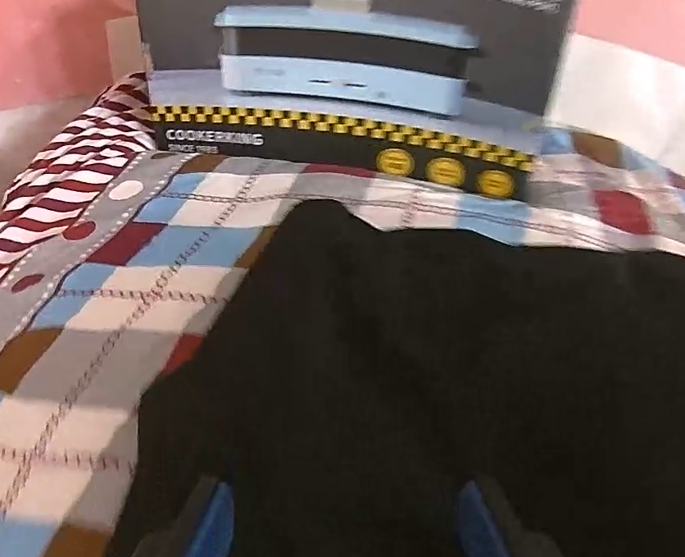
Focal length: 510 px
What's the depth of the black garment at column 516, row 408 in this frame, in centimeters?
20.5 cm
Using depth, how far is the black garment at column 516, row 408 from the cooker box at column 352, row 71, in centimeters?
36.5 cm
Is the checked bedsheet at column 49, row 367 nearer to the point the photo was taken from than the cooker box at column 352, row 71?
yes
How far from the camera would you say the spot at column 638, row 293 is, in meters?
0.253 m
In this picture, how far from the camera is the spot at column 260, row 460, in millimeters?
184 mm
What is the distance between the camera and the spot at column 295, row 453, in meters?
0.186 m
